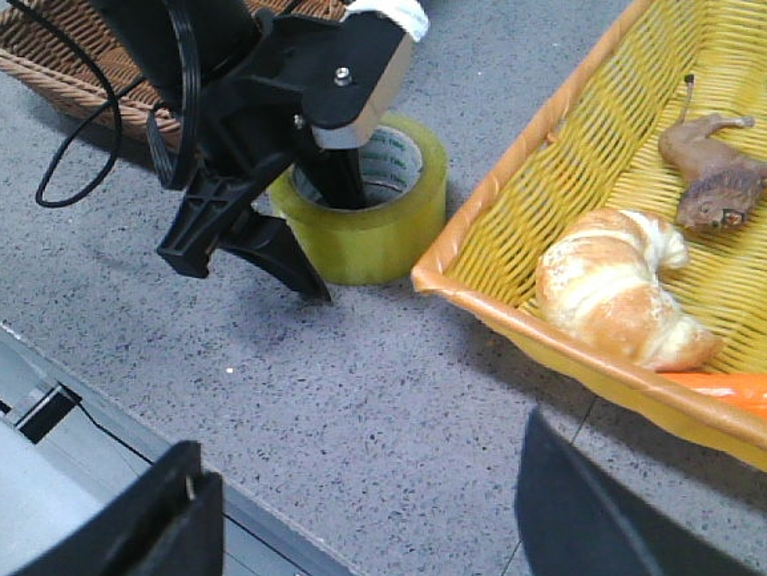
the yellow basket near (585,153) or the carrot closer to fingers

carrot

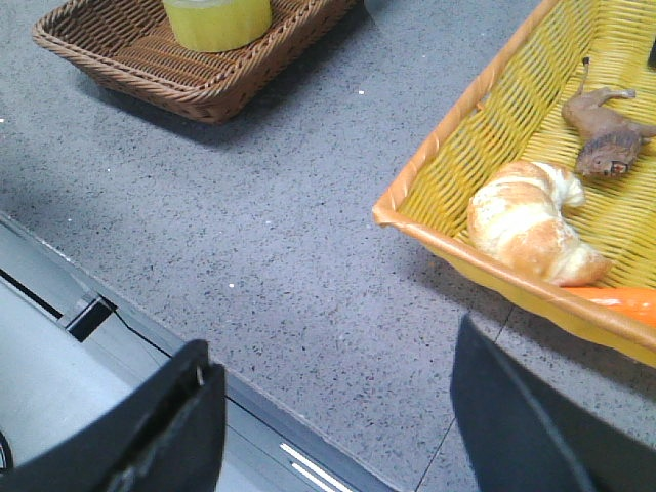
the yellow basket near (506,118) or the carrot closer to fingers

carrot

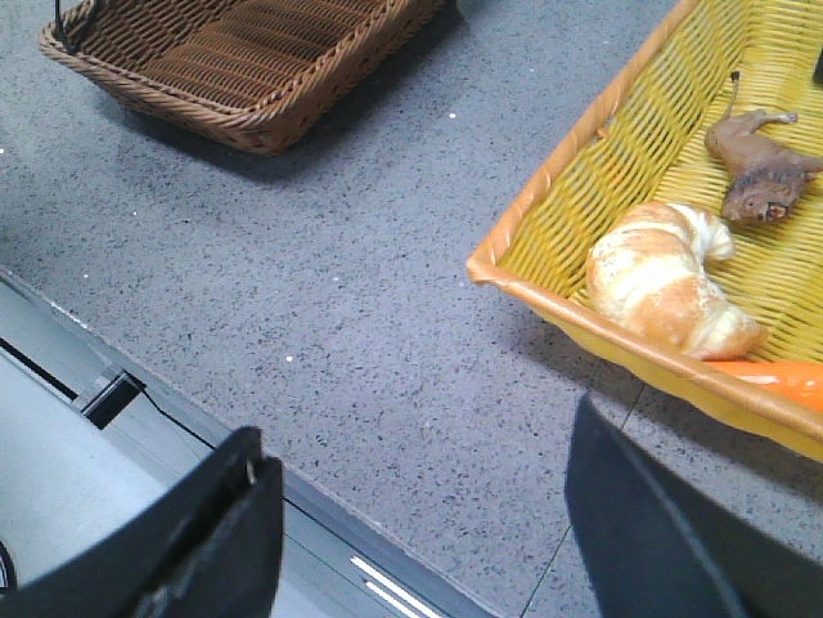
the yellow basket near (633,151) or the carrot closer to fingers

carrot

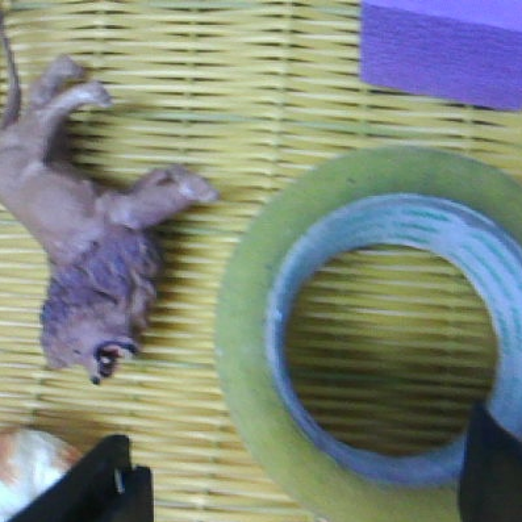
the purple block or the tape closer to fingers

tape

